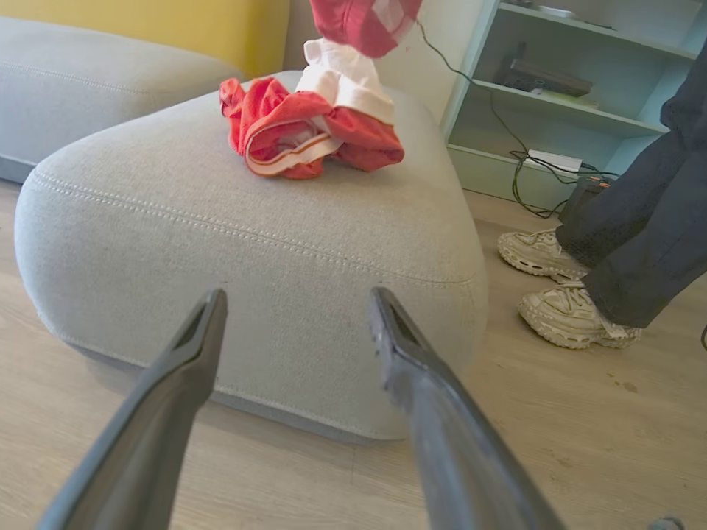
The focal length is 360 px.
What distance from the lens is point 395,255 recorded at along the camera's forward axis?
0.360m

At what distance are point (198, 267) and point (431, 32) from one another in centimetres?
130.3

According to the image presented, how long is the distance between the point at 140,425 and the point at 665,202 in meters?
0.951

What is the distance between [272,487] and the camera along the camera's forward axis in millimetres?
478

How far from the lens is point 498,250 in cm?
117.2

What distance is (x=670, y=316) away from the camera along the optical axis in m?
1.135

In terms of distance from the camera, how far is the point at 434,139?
0.729m

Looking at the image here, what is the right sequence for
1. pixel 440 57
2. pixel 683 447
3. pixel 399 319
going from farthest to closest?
pixel 440 57, pixel 683 447, pixel 399 319

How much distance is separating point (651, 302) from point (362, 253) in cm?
73.8

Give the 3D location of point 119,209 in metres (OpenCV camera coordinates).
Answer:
(-0.242, -0.058, 0.345)

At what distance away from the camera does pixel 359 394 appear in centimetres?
40.8

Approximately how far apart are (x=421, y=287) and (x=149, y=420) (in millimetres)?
313

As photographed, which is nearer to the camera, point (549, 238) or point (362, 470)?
point (362, 470)

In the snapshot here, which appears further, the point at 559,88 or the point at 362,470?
the point at 559,88

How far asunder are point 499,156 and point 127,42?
1.340 m

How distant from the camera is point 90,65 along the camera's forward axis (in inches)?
26.77

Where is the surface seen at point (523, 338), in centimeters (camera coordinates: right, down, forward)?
(38.4, 16.7, 87.7)

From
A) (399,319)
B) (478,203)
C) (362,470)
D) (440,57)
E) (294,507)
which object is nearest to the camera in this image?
(399,319)

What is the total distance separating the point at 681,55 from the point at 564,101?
0.356 metres

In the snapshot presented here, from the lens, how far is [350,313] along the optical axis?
360 mm

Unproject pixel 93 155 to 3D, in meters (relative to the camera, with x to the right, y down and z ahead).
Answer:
(-0.292, -0.123, 0.366)

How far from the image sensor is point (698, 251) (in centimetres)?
71.4

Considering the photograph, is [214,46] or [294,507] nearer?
[294,507]
